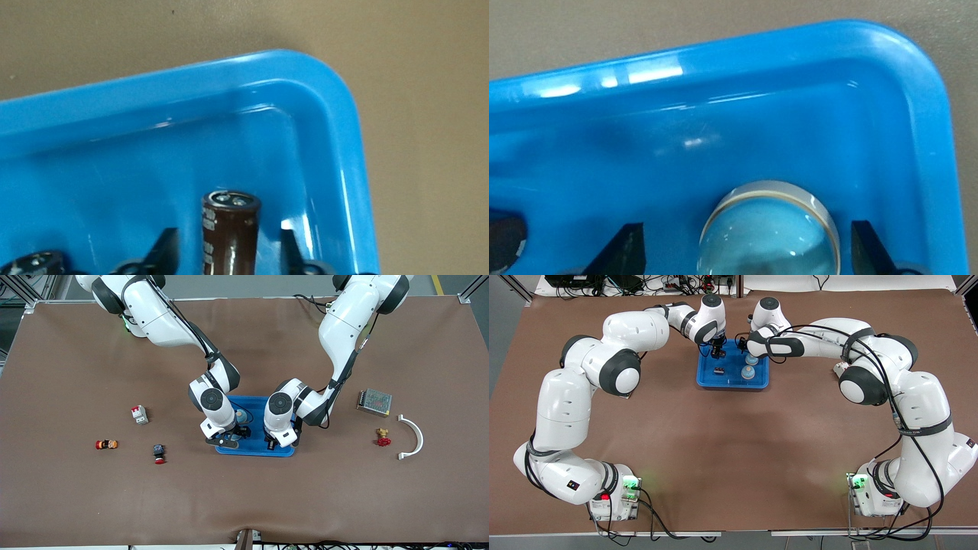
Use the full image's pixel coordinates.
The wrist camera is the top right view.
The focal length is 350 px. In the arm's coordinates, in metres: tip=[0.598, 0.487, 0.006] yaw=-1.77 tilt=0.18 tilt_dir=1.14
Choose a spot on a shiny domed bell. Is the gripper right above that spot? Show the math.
Shiny domed bell: at (766, 252)
Where the gripper would land: (747, 228)
Offset right in the image ≈ 0.014 m
Offset up in the image ≈ 0.004 m
Image right, in the arm's axes = (cos(yaw), sin(yaw)) = (cos(-1.77), sin(-1.77)) = (-0.198, -0.980)
Image up, in the arm's axes = (-sin(yaw), cos(yaw)) = (0.980, -0.198)
Move = offset right · image right + offset up · image up = 0.014 · (-0.198, -0.980) + 0.004 · (0.980, -0.198) = (0.001, -0.015) m
Target = tip + move = (0.598, 0.487) + (0.001, -0.015) = (0.599, 0.472) m
Distance to move = √(0.001² + (-0.015)²) = 0.015 m
Lined up (within 0.02 m)? 0.015 < 0.02, so yes
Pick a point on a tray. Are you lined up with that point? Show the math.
Tray: at (915, 89)
Where the gripper would land: (747, 228)
Offset right in the image ≈ 0.068 m
Offset up in the image ≈ 0.065 m
Image right, in the arm's axes = (cos(yaw), sin(yaw)) = (cos(-1.77), sin(-1.77)) = (-0.198, -0.980)
Image up, in the arm's axes = (-sin(yaw), cos(yaw)) = (0.980, -0.198)
Move = offset right · image right + offset up · image up = 0.068 · (-0.198, -0.980) + 0.065 · (0.980, -0.198) = (0.050, -0.080) m
Target = tip + move = (0.598, 0.487) + (0.050, -0.080) = (0.648, 0.407) m
Distance to move = √(0.050² + (-0.080)²) = 0.094 m
Lined up (within 0.02 m)? 0.094 ≥ 0.02, so no
